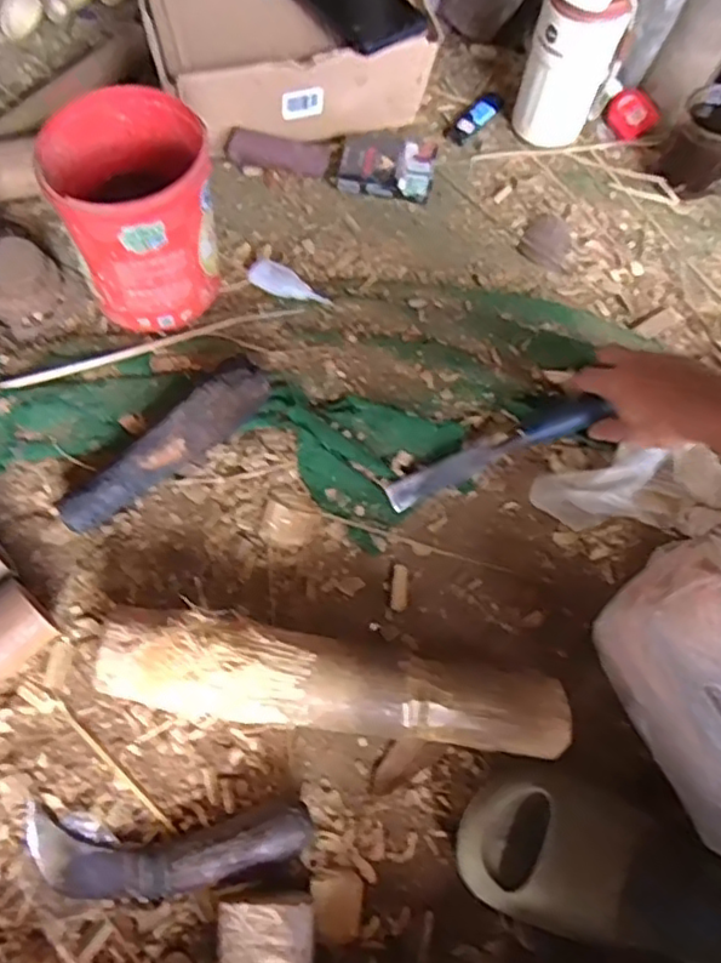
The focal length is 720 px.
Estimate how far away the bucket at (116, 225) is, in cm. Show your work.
Edges: (128, 84), (128, 332)
Real span ≈ 22.7 cm
Span in pixels = 332 − 84 = 248 px
Depth = focal length × real span / span in pixels = 720 × 22.7 / 248 = 65.9 cm
